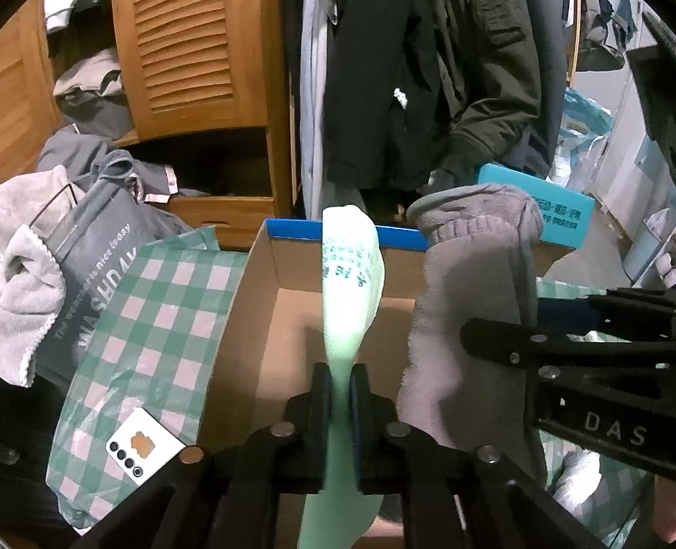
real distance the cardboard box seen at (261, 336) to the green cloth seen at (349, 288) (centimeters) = 20.5
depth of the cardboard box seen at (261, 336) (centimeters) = 30.4
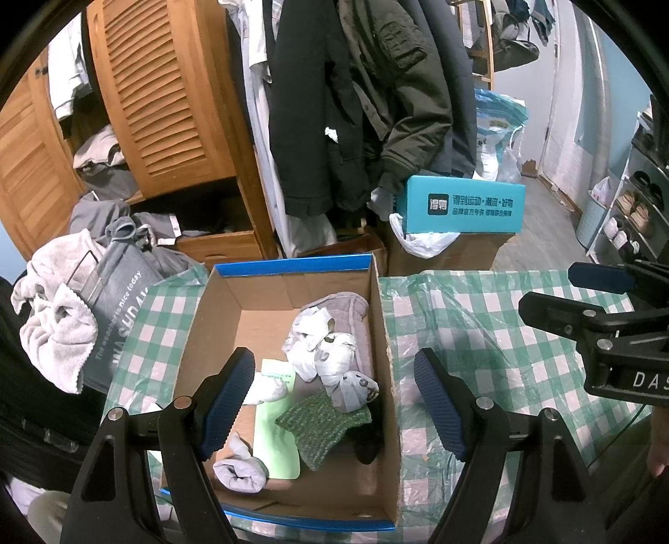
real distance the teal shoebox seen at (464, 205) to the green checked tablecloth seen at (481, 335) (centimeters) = 33.2
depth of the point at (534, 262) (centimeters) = 88.9
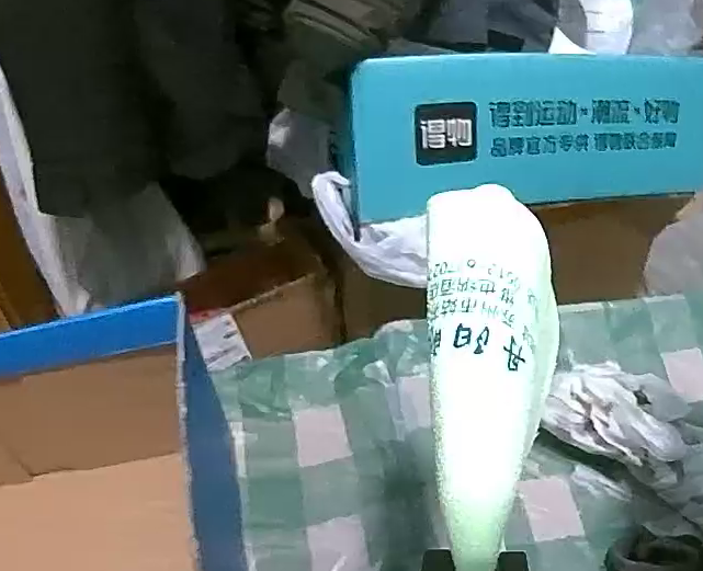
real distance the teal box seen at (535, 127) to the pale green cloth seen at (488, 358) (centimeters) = 46.0
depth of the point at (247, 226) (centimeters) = 90.7
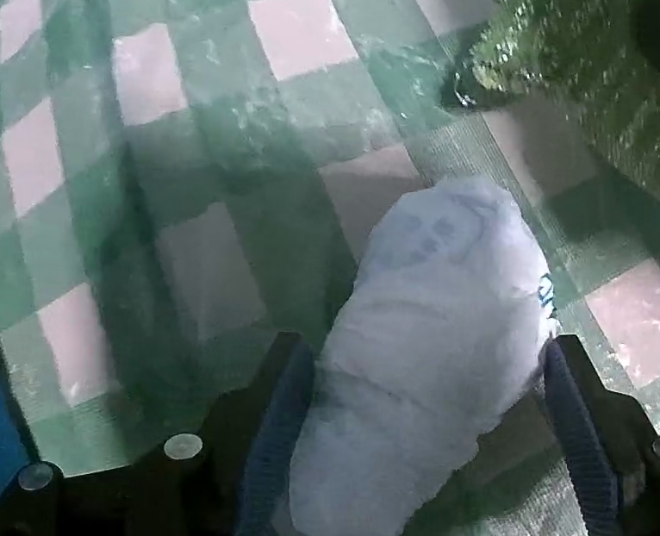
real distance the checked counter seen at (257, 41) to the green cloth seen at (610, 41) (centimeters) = 11.2
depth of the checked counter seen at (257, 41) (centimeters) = 16.5
